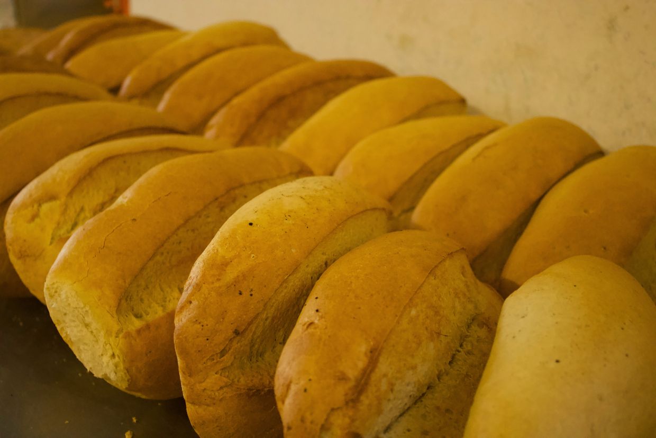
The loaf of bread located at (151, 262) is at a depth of 0.634 m.
